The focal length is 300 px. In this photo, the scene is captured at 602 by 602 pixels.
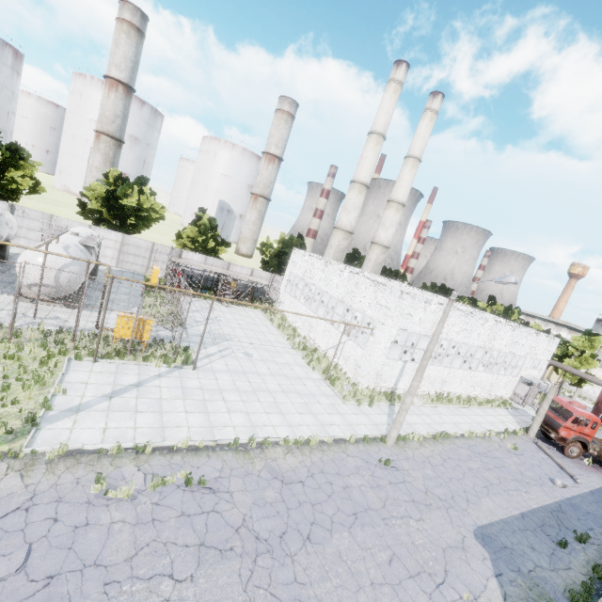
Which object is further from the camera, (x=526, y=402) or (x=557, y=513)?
(x=526, y=402)

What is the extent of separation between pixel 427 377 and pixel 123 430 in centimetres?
2238

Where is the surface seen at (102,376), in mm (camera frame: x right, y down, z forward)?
(-9300, 3540, 14070)

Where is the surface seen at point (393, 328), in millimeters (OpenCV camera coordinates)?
(6705, 2008, 21781)

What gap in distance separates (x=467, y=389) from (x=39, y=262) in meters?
34.6

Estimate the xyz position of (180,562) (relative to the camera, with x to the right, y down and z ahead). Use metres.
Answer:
(-3.17, 6.84, 7.88)

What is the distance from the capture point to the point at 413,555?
10359mm

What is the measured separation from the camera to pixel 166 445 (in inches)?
448

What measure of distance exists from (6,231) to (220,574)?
27.0m

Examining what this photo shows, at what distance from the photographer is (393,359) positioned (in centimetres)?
2289

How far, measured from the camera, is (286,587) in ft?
26.7

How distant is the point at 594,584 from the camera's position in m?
11.8

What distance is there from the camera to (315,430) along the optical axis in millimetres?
15570

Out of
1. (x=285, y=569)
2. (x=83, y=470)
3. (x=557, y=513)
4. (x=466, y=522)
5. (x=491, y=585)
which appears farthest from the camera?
(x=557, y=513)

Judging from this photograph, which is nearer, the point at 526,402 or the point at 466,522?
the point at 466,522

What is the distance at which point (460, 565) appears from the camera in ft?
34.7

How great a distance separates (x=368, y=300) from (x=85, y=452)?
19063mm

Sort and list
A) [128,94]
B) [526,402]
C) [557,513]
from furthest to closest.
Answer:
1. [128,94]
2. [526,402]
3. [557,513]

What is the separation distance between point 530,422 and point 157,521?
106 feet

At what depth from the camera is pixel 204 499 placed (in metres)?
9.83

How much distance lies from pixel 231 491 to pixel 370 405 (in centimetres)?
1205

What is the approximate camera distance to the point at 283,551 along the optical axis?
902 centimetres

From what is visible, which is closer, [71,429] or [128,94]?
[71,429]
